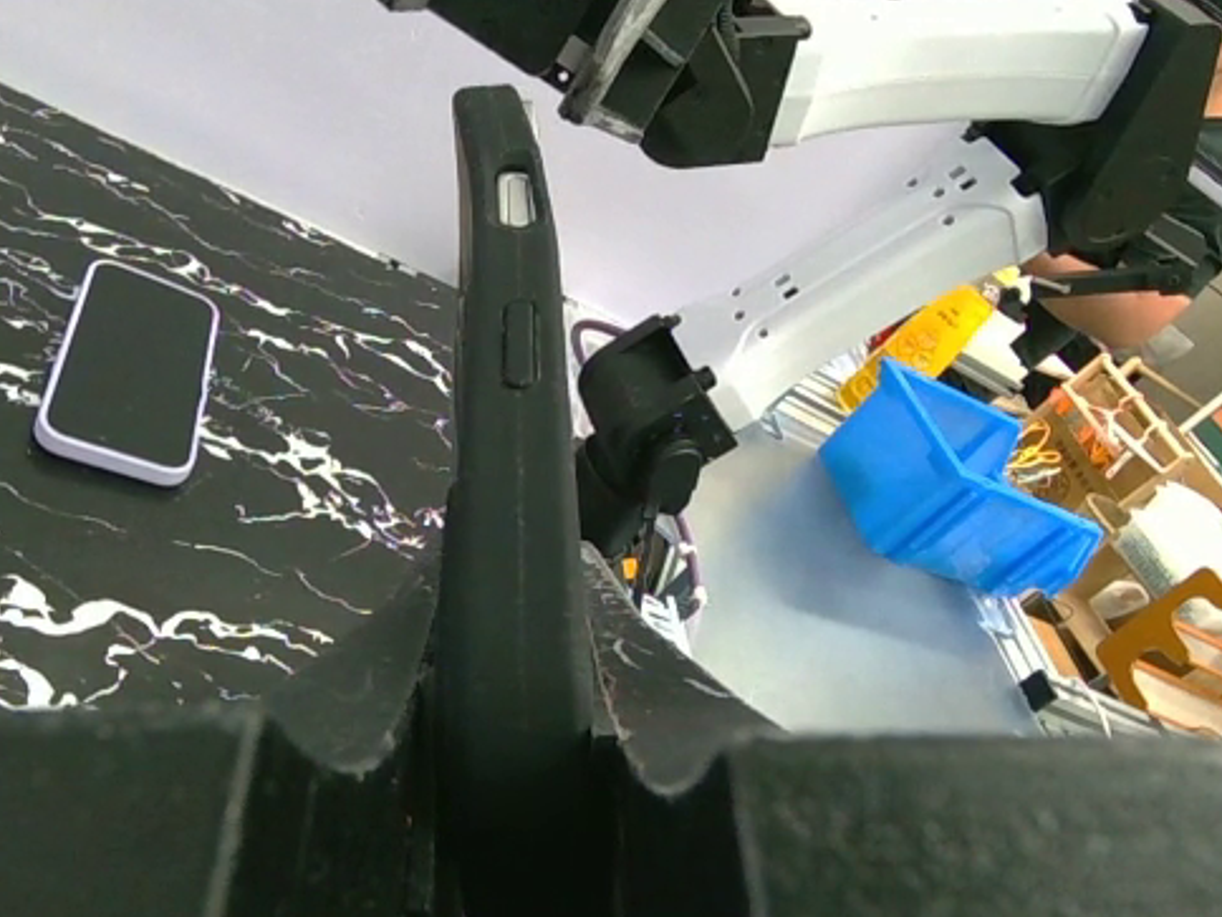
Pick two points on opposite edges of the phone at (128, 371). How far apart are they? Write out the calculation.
Real size ≈ 7.3 cm
Endpoints: (62, 351), (204, 396)
Size in the image = √((204 - 62)² + (396 - 351)²) = 149 px
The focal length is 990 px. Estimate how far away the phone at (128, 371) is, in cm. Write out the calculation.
Depth = focal length · real size / size in the image = 990 · 7.3 / 149 = 48.5 cm
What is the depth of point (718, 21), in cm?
36.0
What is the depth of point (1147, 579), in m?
2.560
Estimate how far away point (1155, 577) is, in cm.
253.3
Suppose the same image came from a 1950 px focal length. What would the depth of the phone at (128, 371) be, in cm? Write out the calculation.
Depth = focal length · real size / size in the image = 1950 · 7.3 / 149 = 95.5 cm
